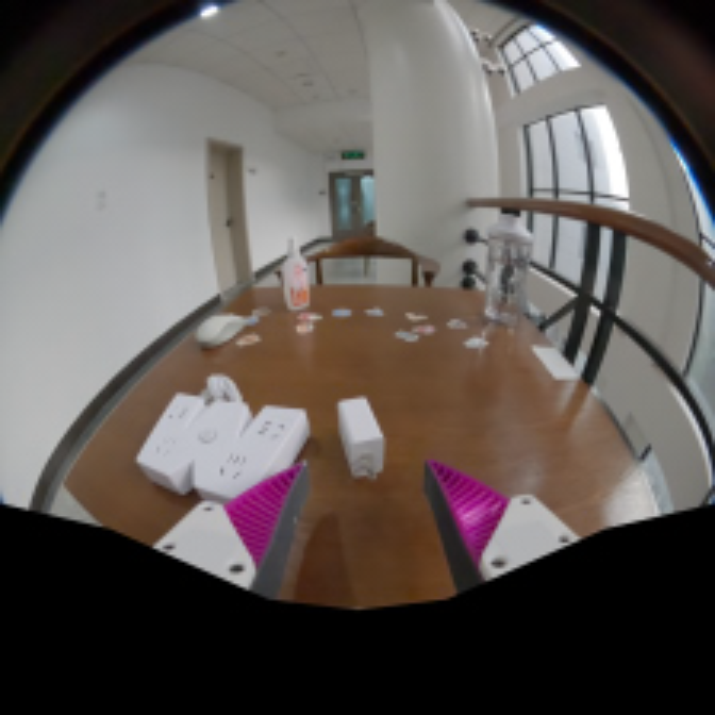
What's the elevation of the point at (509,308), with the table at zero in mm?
39

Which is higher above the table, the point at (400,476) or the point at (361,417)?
point at (361,417)

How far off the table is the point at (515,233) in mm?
180

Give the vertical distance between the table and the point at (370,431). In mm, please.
47

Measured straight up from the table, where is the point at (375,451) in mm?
33

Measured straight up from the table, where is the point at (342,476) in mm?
0

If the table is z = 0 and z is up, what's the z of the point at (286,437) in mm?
34

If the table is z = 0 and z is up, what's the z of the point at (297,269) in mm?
90

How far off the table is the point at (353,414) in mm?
47

